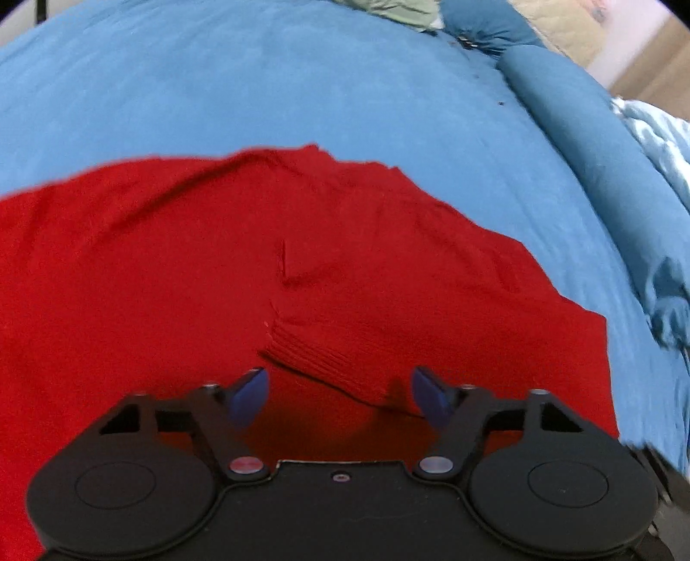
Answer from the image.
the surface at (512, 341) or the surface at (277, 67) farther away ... surface at (277, 67)
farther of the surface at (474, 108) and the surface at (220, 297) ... surface at (474, 108)
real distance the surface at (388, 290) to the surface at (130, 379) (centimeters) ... 15.3
